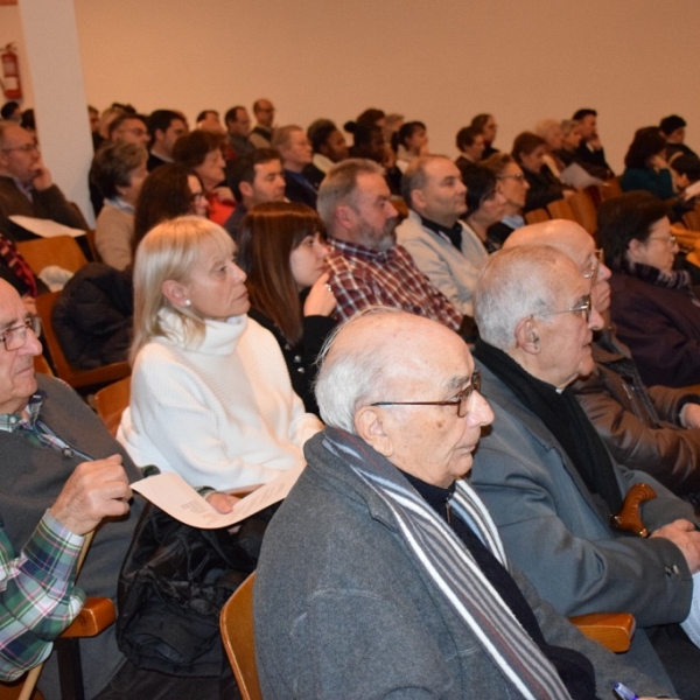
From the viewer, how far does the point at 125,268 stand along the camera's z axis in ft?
14.1

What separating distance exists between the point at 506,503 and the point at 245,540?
0.59 meters

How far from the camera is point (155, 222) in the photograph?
4035 millimetres

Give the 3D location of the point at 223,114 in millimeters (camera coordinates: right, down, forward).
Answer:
(-1472, -2733, 10938)

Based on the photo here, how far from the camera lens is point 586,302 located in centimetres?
220

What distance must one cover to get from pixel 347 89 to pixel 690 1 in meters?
4.58

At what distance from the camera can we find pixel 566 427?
2.21 metres

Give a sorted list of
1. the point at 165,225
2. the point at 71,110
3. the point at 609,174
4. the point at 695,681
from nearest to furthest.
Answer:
the point at 695,681
the point at 165,225
the point at 71,110
the point at 609,174

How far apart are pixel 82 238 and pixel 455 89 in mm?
7725

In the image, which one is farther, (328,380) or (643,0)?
(643,0)

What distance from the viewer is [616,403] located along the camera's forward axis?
2.59m

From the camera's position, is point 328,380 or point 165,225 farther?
point 165,225

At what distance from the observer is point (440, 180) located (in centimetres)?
457

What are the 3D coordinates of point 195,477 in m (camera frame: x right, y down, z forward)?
(-0.41, 0.34, 2.48)

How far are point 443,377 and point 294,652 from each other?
0.48 meters

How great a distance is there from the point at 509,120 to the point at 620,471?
398 inches

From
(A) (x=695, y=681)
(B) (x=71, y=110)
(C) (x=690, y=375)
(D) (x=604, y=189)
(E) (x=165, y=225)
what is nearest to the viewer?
(A) (x=695, y=681)

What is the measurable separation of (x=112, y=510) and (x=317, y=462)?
1.83 feet

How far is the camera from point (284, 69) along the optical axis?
11.1 meters

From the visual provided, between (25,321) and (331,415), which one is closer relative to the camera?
(331,415)

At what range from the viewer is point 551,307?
2162 millimetres

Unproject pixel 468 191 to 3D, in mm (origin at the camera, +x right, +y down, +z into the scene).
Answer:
(668, -892, 5309)

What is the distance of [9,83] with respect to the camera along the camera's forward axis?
33.2 ft
